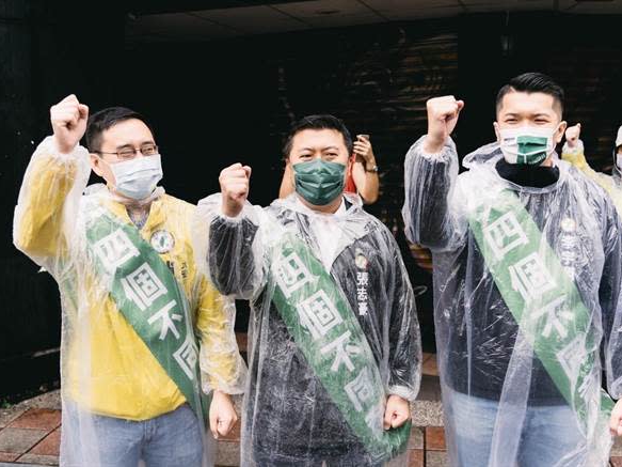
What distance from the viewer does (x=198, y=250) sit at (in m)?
2.17

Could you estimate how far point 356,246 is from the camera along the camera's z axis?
7.59ft

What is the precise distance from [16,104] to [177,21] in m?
1.64

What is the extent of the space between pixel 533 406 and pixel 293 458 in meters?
0.83

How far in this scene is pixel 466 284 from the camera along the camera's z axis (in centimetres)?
234

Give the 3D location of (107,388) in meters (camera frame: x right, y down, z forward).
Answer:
(-0.69, 0.52, 2.29)

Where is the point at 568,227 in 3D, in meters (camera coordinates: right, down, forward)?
(0.87, -0.02, 2.29)

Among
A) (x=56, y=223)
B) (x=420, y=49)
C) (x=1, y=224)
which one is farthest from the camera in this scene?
(x=420, y=49)

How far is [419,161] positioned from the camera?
6.86ft

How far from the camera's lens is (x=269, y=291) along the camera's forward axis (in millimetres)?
2274

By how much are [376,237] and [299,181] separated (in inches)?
13.2

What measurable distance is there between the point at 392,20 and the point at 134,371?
14.6ft

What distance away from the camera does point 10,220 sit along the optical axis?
15.6 feet

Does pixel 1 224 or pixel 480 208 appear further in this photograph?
pixel 1 224

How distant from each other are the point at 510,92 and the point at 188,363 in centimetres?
148

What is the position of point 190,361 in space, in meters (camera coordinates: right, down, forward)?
(-0.43, 0.45, 2.38)

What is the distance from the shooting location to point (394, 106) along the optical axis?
608 centimetres

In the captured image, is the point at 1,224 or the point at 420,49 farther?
the point at 420,49

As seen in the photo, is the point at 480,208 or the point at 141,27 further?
the point at 141,27

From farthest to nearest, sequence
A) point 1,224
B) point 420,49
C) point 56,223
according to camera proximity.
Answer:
point 420,49 → point 1,224 → point 56,223

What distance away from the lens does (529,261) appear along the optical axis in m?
2.27

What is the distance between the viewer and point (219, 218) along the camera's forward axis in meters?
2.01

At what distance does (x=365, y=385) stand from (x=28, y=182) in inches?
49.9
